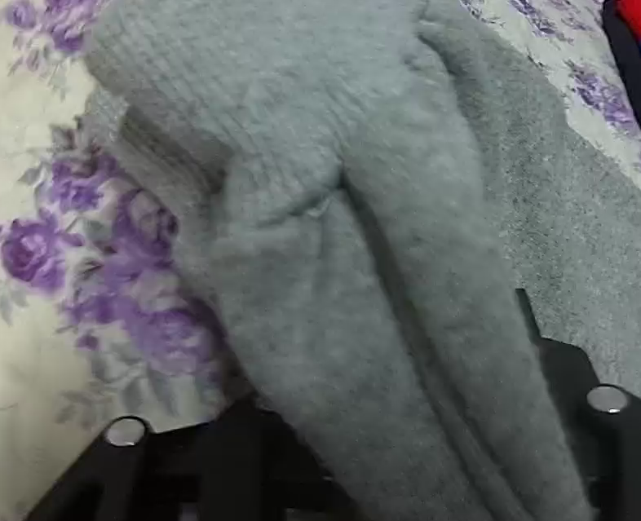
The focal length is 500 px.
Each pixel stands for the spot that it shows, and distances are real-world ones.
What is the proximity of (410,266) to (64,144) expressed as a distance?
3.68 inches

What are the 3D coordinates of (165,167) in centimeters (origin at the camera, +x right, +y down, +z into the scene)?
(-3.2, -1.8, 9.9)

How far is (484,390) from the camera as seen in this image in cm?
7.1

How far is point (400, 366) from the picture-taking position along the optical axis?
0.077 metres

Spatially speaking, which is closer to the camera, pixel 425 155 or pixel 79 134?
pixel 425 155

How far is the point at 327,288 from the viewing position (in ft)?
0.264

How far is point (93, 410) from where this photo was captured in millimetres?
85

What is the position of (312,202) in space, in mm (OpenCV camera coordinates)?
(-1, -9, 83)

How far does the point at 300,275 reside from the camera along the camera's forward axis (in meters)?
0.081

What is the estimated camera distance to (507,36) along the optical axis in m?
0.267

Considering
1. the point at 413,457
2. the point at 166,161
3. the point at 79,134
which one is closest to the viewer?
the point at 413,457

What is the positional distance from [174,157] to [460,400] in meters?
0.069

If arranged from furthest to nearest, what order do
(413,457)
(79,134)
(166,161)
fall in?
(79,134) > (166,161) > (413,457)

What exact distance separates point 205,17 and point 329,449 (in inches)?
3.14

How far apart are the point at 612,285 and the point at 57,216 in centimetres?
15.3

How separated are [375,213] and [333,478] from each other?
43mm

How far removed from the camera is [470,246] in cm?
7.5

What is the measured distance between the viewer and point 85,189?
111 millimetres

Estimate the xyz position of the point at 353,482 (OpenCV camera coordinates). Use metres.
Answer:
(0.004, 0.035, 0.075)

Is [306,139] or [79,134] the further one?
[79,134]

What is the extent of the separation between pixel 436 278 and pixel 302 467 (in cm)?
3.8

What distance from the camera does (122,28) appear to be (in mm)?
85

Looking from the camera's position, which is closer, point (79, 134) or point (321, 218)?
point (321, 218)
